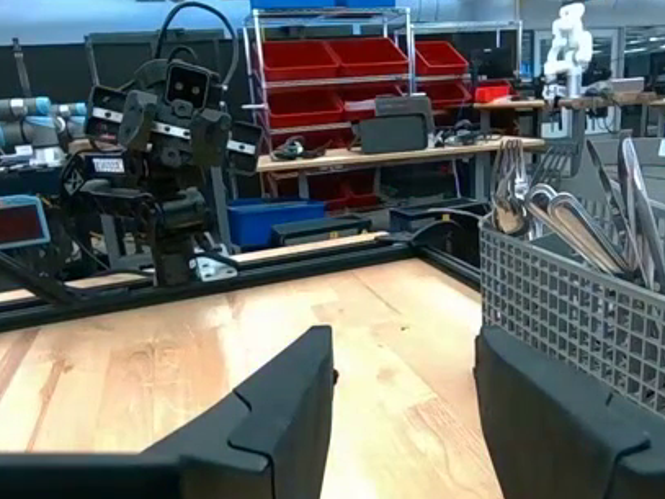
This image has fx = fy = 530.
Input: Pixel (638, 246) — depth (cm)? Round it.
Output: 31 centimeters
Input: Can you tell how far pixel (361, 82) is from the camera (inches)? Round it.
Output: 155 inches
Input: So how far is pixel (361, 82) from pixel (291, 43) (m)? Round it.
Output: 0.58 meters
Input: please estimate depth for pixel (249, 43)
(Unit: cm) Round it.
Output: 397 centimeters
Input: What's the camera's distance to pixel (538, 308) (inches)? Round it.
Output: 16 inches
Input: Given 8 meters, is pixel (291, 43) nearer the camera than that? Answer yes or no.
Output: Yes
